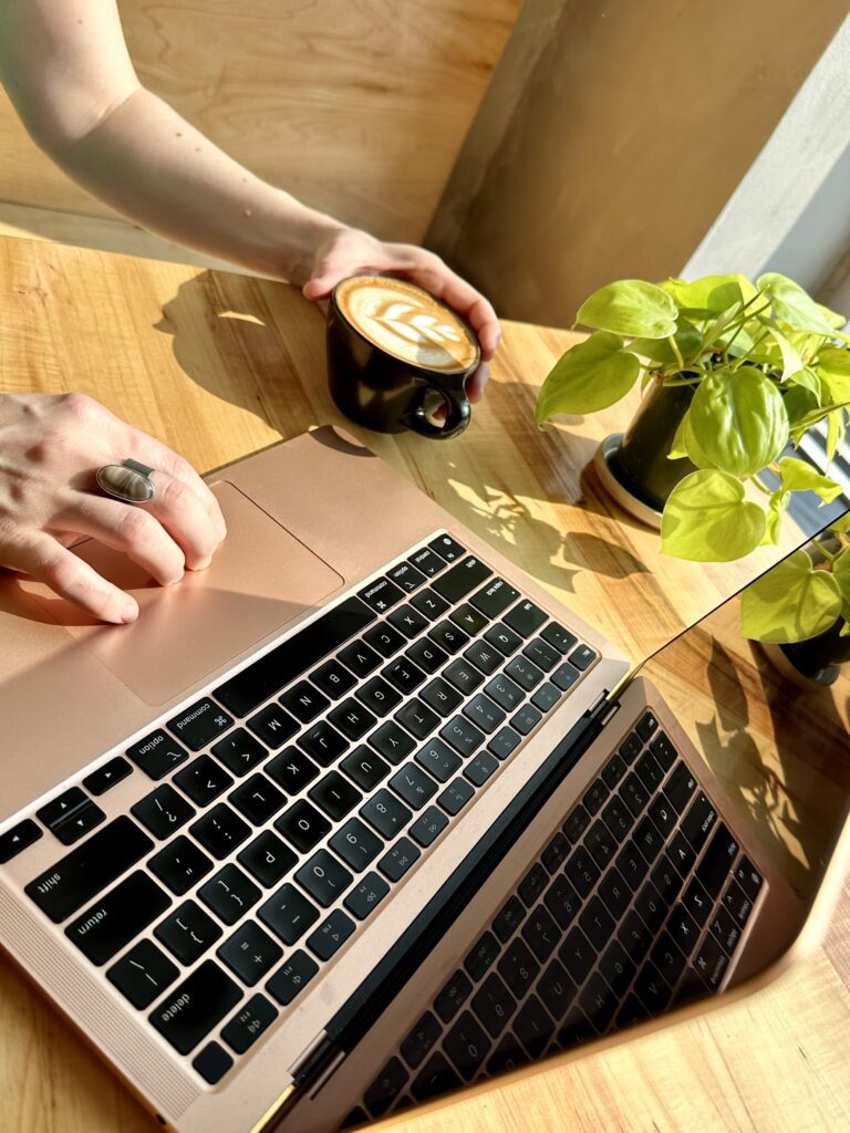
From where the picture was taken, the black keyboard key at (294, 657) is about 48 cm away.
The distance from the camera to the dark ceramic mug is 59 cm.
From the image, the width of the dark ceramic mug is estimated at 8 cm.
